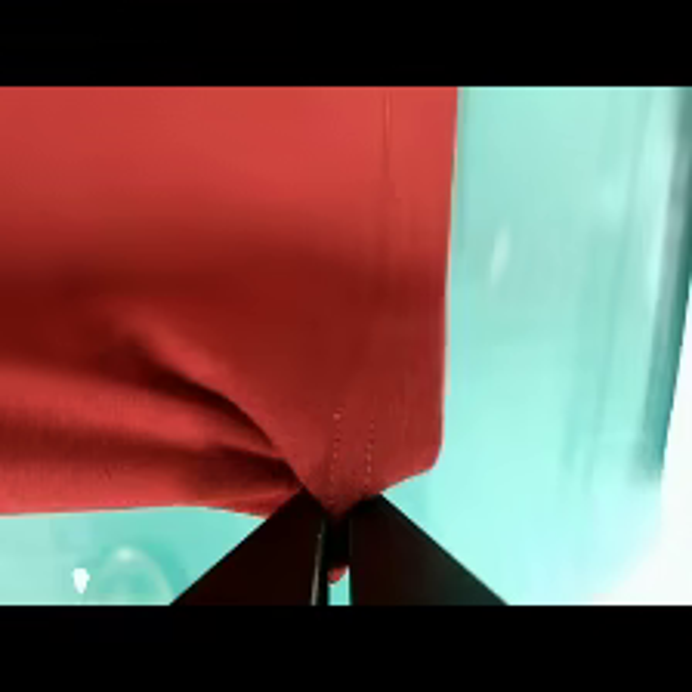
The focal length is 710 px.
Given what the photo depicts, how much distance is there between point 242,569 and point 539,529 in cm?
23.4

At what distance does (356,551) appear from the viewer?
0.133 metres

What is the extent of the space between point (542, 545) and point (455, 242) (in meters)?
0.150

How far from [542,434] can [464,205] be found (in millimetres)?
104

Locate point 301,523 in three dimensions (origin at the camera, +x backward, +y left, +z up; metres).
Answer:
(-0.136, 0.000, -0.027)

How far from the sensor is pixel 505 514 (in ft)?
1.025

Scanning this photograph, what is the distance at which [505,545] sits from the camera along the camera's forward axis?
0.320 m

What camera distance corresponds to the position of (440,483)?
0.303 metres

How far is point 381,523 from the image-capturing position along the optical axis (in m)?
0.135

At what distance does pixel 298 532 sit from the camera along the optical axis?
0.432 ft

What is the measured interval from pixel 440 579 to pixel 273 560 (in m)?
0.028

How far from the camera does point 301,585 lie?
118 mm

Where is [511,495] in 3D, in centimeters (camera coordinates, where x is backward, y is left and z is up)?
(-30.8, -9.2, -4.9)

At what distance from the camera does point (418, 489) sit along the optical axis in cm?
30.4

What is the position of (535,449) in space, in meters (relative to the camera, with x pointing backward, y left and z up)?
(-0.299, -0.099, -0.027)

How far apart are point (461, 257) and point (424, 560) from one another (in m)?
0.165

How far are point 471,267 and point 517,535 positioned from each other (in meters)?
0.130

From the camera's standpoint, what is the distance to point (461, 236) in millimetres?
256
